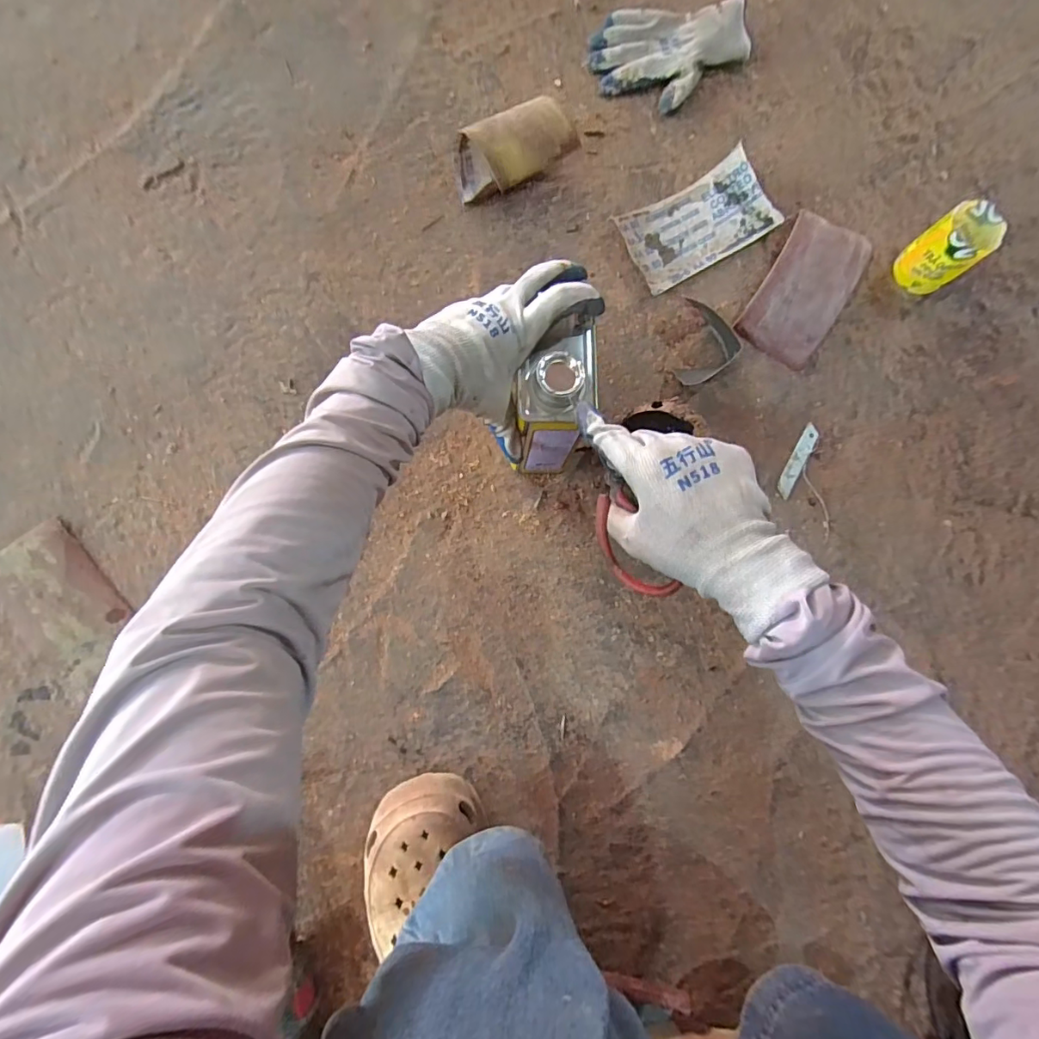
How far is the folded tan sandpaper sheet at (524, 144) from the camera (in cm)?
58.6
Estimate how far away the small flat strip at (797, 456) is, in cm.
58.8
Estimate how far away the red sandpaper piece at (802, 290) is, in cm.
60.1
